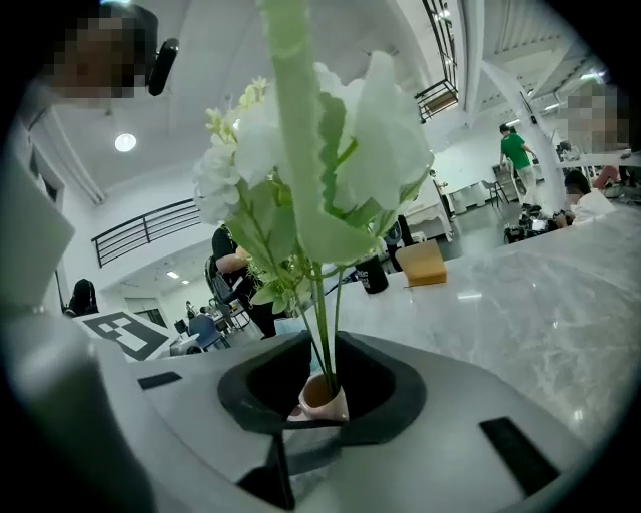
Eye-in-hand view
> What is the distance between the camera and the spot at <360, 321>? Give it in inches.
approx. 14.3 in
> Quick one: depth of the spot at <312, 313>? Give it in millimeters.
approx. 538 mm
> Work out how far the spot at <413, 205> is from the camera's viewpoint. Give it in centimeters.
approx. 265.9 cm
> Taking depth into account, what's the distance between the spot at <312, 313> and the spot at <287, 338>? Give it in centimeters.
approx. 46.7 cm
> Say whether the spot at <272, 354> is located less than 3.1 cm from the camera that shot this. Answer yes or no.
no
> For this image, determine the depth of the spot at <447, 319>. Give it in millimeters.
approx. 221 mm
